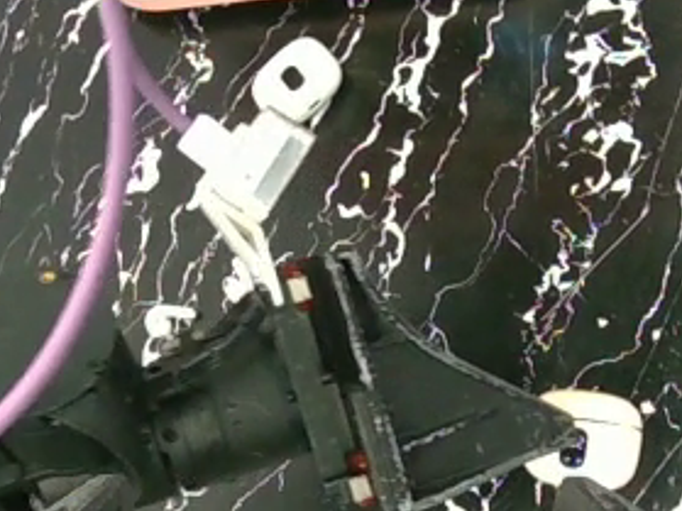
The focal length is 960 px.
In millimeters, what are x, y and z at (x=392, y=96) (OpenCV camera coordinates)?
(30, -92, 580)

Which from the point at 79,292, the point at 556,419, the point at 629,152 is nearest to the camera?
the point at 79,292

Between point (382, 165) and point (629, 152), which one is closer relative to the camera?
point (629, 152)

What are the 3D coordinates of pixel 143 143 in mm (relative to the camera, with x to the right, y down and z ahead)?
(-133, -74, 656)

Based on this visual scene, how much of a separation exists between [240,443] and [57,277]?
96mm

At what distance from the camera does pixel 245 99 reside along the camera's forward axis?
24.79 inches

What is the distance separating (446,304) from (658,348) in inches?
4.46

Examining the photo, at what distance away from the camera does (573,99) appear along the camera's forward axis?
0.526 meters

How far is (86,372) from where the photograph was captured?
11.92 inches

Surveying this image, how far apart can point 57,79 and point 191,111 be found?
134 millimetres

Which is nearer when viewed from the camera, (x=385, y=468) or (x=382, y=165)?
(x=385, y=468)

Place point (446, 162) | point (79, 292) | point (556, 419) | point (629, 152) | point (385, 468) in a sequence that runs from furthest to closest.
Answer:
point (446, 162) → point (629, 152) → point (556, 419) → point (385, 468) → point (79, 292)

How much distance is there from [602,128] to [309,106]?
0.569 ft

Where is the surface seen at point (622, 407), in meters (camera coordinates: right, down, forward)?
(0.129, 0.070, 0.435)

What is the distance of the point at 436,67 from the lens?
0.573m

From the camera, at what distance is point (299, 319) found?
0.359 m

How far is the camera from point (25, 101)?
2.379ft

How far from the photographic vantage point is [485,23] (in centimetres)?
57.1

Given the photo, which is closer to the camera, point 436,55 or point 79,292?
point 79,292

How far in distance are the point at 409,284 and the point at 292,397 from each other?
173mm

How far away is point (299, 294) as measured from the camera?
361 millimetres

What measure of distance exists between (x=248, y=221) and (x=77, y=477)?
117mm

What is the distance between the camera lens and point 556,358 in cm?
47.4
